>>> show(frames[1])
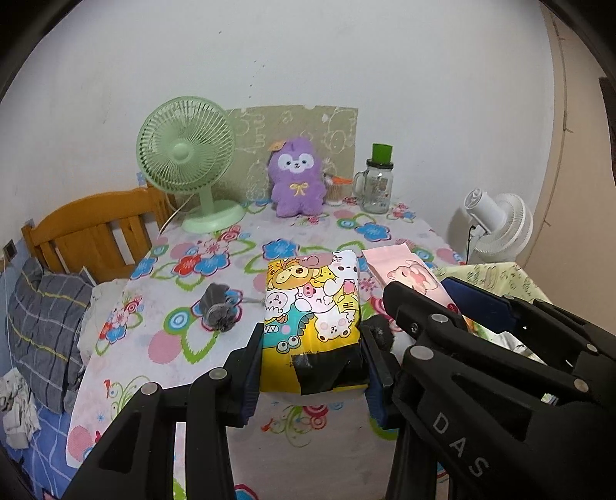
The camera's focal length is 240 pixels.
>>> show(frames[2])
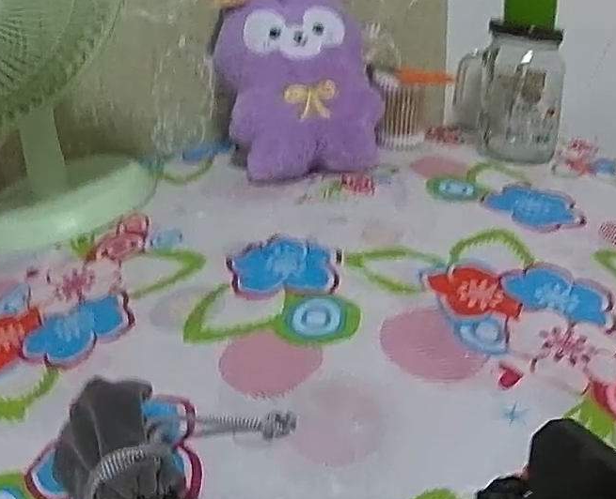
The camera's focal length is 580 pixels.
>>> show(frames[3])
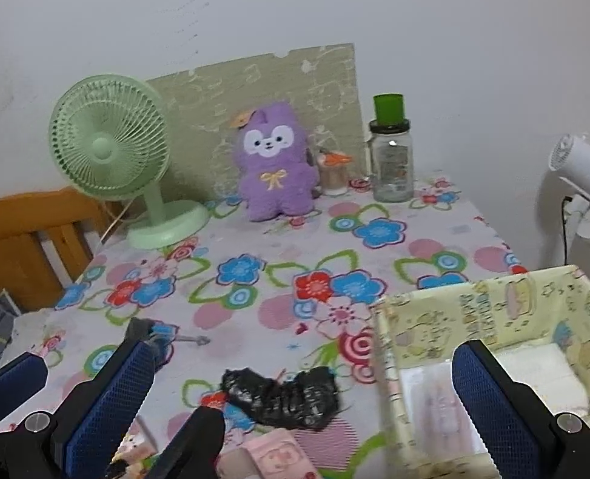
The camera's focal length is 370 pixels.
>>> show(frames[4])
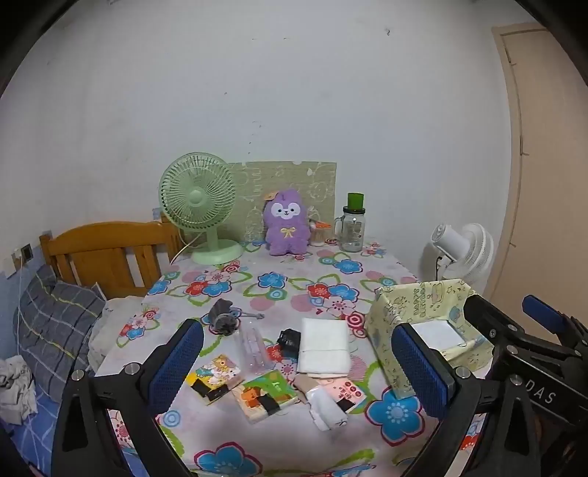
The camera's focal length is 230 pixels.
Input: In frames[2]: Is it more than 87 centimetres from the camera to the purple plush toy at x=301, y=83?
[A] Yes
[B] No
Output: [B]
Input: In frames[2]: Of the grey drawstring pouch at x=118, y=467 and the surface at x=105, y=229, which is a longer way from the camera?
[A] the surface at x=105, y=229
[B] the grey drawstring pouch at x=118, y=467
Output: [A]
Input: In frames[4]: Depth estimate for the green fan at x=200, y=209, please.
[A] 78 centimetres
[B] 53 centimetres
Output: [B]
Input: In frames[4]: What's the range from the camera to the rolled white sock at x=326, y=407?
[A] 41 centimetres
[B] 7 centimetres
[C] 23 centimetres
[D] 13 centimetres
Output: [C]
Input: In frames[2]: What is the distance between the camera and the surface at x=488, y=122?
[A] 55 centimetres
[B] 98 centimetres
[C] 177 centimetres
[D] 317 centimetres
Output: [A]
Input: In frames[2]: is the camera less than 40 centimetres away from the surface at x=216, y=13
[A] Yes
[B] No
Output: [B]
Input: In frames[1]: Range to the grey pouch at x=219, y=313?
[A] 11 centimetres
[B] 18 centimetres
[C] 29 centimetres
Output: [C]
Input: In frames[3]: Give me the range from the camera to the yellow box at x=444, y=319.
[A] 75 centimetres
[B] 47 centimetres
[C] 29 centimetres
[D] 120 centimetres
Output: [C]
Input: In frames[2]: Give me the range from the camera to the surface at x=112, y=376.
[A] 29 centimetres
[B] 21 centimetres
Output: [A]
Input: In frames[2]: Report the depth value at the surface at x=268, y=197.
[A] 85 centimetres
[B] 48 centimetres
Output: [B]
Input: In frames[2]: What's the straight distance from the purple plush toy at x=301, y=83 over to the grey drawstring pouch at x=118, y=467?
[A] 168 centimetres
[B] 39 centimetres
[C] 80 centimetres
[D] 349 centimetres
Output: [B]
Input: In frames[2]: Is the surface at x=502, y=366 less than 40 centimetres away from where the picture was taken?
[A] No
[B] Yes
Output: [B]
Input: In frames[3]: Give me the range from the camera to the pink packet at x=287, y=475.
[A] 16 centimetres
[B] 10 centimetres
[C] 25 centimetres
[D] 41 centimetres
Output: [C]
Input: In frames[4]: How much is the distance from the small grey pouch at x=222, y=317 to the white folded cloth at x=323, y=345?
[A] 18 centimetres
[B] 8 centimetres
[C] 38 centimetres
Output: [A]
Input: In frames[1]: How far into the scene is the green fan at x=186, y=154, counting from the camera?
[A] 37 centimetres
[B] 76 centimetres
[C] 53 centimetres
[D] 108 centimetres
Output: [A]
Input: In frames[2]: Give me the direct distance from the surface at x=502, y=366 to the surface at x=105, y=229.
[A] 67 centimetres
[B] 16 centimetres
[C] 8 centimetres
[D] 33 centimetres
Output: [D]
